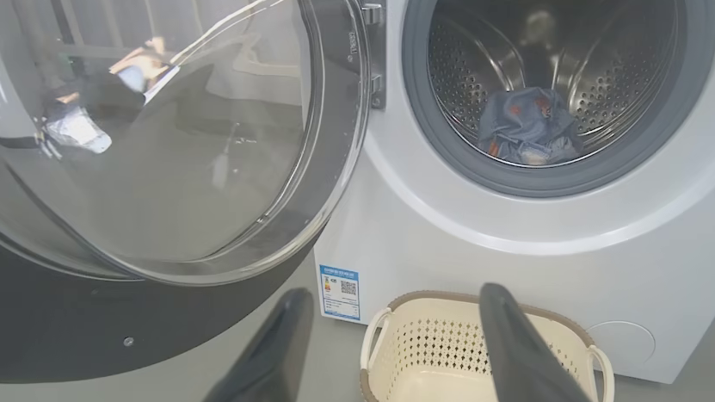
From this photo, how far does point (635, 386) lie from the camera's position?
584mm

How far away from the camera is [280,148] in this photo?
405mm

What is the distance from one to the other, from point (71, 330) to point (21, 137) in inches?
5.57

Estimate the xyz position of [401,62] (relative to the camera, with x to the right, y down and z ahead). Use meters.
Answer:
(0.053, -0.165, 0.503)

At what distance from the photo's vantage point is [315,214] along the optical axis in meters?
0.365

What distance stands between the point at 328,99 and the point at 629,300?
475mm

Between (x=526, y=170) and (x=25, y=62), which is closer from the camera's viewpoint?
(x=25, y=62)

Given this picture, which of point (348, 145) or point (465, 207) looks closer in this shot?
point (348, 145)

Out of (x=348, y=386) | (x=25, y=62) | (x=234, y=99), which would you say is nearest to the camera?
(x=25, y=62)

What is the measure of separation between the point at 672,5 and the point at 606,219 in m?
0.250

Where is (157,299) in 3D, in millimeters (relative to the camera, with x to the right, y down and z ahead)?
(-158, 79, 346)

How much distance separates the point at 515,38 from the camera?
0.767 m

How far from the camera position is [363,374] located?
1.567ft

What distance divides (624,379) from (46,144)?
75.1 cm

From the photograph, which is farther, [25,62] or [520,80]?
[520,80]

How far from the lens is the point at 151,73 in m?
0.284

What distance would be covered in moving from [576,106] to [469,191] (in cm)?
38.9

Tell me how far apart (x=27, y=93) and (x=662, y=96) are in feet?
1.814

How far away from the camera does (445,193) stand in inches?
22.18

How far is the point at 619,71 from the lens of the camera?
0.715 metres

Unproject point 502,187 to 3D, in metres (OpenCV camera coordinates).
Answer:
(0.192, -0.018, 0.536)

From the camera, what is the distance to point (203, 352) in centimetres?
70.9

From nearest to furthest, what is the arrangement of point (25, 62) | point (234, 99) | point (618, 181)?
1. point (25, 62)
2. point (234, 99)
3. point (618, 181)
